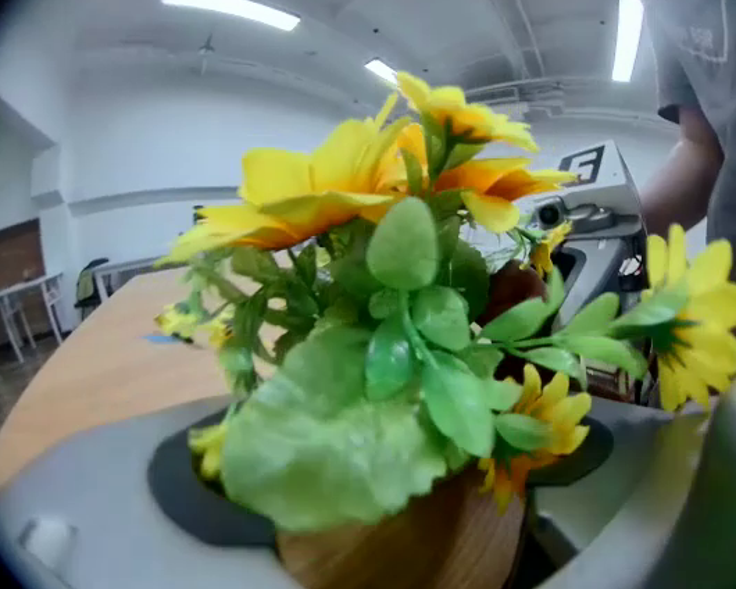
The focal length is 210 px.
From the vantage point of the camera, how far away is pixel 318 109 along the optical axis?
271.0cm

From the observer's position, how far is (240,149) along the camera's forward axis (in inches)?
90.33

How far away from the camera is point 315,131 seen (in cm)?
283.5

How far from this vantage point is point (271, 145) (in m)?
2.524

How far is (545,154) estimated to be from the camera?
227.4 cm

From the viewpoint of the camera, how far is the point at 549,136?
2.107m

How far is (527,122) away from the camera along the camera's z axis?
7.484ft

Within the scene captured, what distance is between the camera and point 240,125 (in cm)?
215.5

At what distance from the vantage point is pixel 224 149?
2.158m
